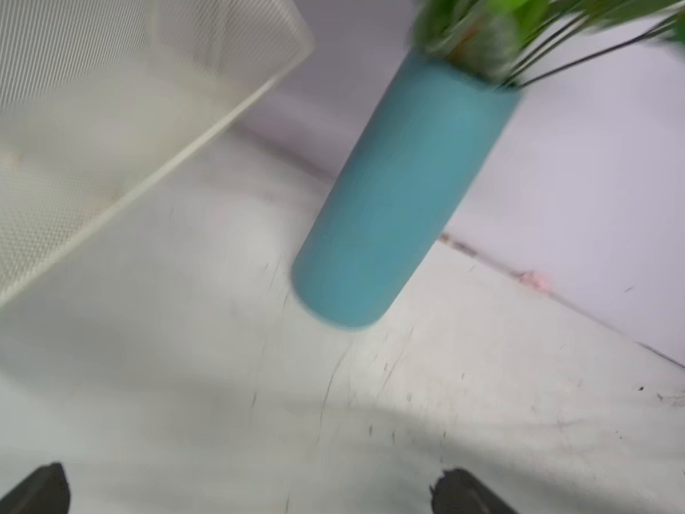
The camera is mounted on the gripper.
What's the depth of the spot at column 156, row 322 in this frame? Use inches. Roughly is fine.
11 inches

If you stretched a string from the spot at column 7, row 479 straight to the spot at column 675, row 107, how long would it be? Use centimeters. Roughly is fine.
57 centimeters

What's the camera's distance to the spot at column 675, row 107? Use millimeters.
408 millimeters

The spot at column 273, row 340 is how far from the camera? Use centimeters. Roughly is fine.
31 centimeters

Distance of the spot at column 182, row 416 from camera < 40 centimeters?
Yes

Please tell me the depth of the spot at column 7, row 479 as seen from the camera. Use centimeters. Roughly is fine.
17 centimeters

